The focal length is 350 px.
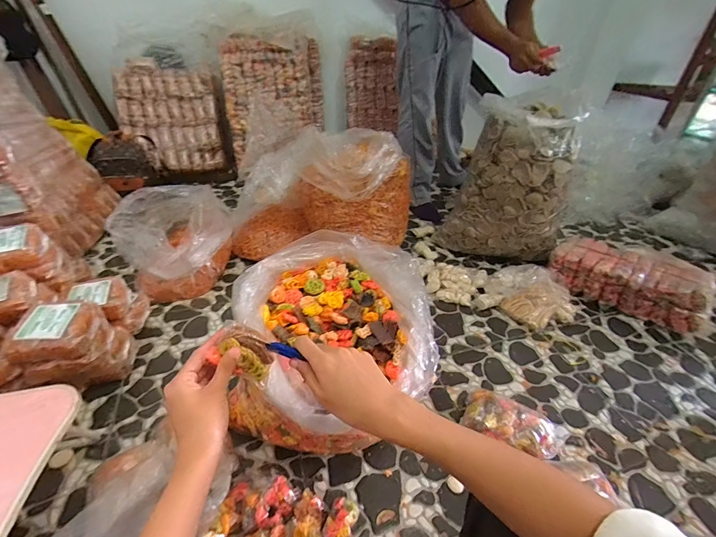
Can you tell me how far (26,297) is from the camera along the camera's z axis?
2.587ft

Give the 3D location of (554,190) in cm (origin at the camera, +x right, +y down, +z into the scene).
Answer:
(59.7, -23.9, 105.6)

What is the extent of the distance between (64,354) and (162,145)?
1.164 m

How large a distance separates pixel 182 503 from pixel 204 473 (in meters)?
0.025

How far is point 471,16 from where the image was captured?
1126mm

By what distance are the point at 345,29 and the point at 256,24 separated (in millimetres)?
438

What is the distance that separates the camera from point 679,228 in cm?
123.9

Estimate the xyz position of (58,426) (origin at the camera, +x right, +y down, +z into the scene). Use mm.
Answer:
(-472, 250, 548)

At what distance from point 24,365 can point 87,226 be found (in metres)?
0.667

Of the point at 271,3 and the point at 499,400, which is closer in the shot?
the point at 499,400

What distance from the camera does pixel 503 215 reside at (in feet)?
3.797

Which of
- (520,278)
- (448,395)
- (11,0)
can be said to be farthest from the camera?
(11,0)

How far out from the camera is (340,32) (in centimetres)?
161.1

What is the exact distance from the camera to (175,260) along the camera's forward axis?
3.426ft

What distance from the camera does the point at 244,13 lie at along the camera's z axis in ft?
4.480

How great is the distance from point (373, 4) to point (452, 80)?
568 mm

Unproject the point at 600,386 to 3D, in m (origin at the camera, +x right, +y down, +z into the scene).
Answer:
(0.620, 0.301, 0.890)

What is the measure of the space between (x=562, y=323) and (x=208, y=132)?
1642 millimetres

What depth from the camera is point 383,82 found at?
167.8cm

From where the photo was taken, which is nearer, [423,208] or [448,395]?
[448,395]

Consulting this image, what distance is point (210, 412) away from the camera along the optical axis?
329mm

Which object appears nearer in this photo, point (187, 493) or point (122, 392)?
point (187, 493)

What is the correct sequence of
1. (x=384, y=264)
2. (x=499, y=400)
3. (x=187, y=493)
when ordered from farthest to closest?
(x=499, y=400) → (x=384, y=264) → (x=187, y=493)
